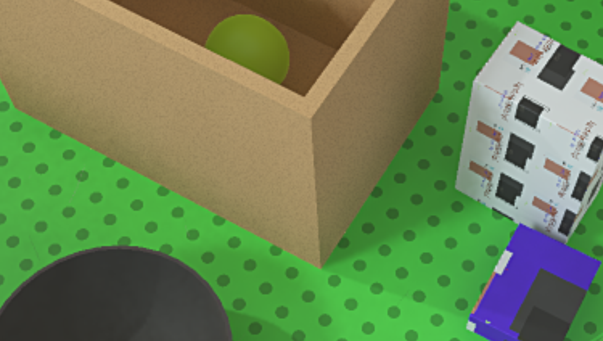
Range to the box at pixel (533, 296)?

788 millimetres

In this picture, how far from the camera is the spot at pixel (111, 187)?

884 millimetres

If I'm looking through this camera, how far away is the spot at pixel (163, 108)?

758 millimetres

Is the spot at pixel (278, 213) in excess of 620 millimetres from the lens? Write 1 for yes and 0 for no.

1

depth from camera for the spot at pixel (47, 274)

786 millimetres

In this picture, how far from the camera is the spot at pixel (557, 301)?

785 millimetres

